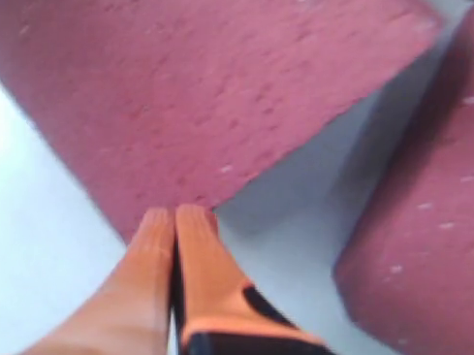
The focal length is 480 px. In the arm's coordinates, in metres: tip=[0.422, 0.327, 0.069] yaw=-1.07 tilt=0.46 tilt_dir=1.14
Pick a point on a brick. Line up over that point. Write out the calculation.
Brick: at (179, 43)
Spot straight below the gripper: (229, 195)
Gap right in the image ≈ -0.002 m
Gap up in the image ≈ 0.051 m
Image right, in the arm's axes = (cos(yaw), sin(yaw)) = (cos(-1.07), sin(-1.07)) = (0.480, -0.877)
Image up, in the arm's axes = (-sin(yaw), cos(yaw)) = (0.877, 0.480)
Move = gap right × image right + gap up × image up = -0.002 × (0.480, -0.877) + 0.051 × (0.877, 0.480) = (0.044, 0.026) m
Target = tip + move = (0.422, 0.327) + (0.044, 0.026) = (0.466, 0.353) m
Length of the move = √(0.044² + 0.026²) = 0.051 m
Lined up already (within 0.02 m)? 0.051 ≥ 0.02, so no
